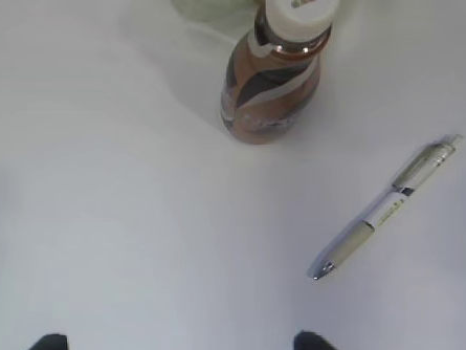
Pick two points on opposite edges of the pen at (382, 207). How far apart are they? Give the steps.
Physical size ≈ 14.9 cm
Edges: (313, 278), (453, 135)
Size in pixels = √((453 - 313)² + (278 - 135)²) = 200 px
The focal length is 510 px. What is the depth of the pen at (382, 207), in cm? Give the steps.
Distance = focal length × physical size / size in pixels = 510 × 14.9 / 200 = 38.0 cm
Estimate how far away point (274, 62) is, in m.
0.264
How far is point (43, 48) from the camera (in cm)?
39.9
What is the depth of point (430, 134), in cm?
38.5
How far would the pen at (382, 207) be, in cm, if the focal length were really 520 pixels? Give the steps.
Distance = focal length × physical size / size in pixels = 520 × 14.9 / 200 = 38.7 cm
